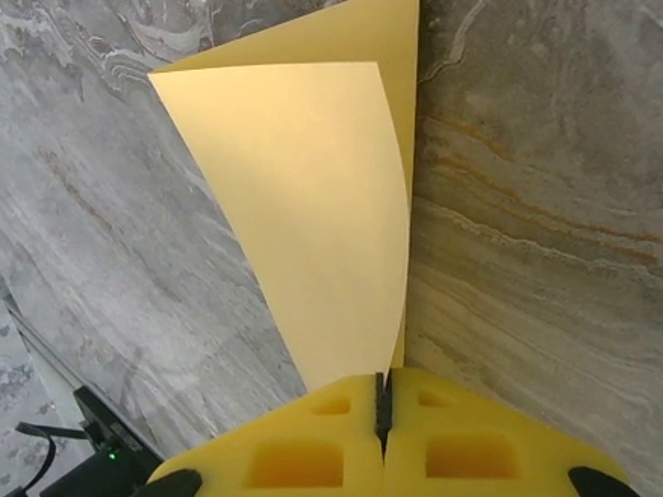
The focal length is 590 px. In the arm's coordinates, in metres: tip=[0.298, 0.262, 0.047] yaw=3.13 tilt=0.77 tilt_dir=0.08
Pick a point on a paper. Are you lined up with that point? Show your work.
Paper: at (292, 117)
Spot straight below the gripper: (505, 297)
Error right in the picture ≈ -0.045 m
Error up in the picture ≈ 0.029 m
Picture right, in the arm's axes = (cos(yaw), sin(yaw)) = (cos(3.13), sin(3.13)) = (-1.000, 0.012)
Picture up, in the arm's axes = (-sin(yaw), cos(yaw)) = (-0.012, -1.000)
Move = error right · picture right + error up · picture up = -0.045 · (-1.000, 0.012) + 0.029 · (-0.012, -1.000) = (0.045, -0.030) m
New position = tip + move = (0.298, 0.262) + (0.045, -0.030) = (0.343, 0.232) m
Distance to move = √(0.045² + (-0.030)²) = 0.054 m
Lined up (within 0.02 m)? 0.054 ≥ 0.02, so no
